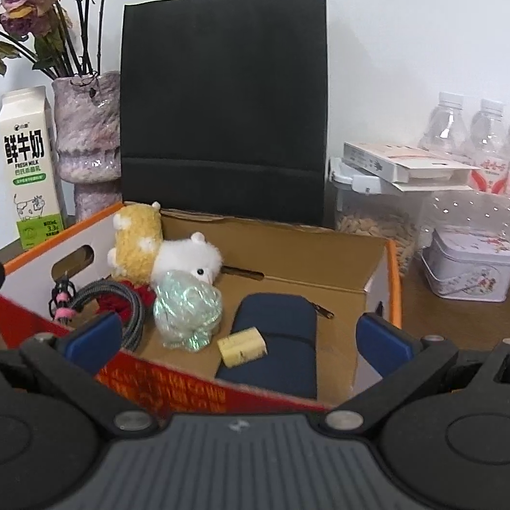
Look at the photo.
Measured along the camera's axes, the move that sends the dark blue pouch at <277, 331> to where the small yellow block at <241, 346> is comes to 0.028 m to the left, 0.002 m down and 0.030 m back.
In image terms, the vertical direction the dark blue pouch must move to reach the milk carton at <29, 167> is up.
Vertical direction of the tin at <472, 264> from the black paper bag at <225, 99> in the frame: down
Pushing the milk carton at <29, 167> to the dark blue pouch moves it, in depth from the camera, closer
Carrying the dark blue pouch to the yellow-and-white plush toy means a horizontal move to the left in the frame.
